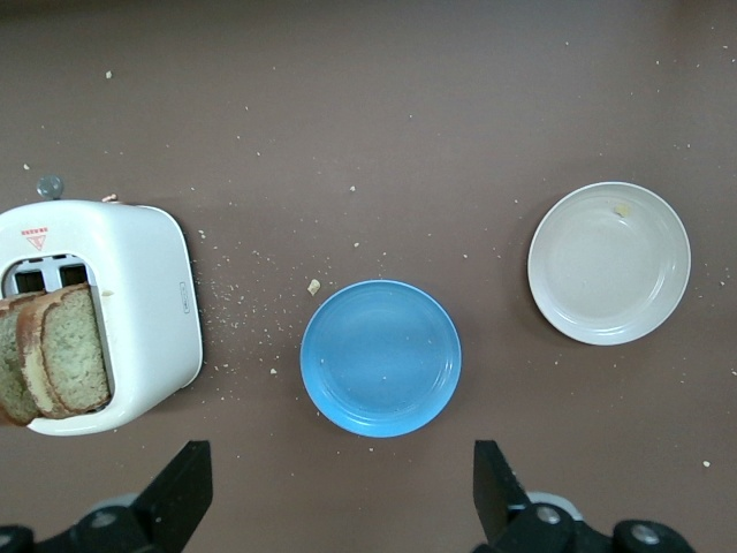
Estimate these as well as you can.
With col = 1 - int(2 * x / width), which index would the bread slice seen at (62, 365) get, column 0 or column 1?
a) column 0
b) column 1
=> b
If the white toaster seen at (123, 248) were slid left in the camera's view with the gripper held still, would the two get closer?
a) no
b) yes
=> a
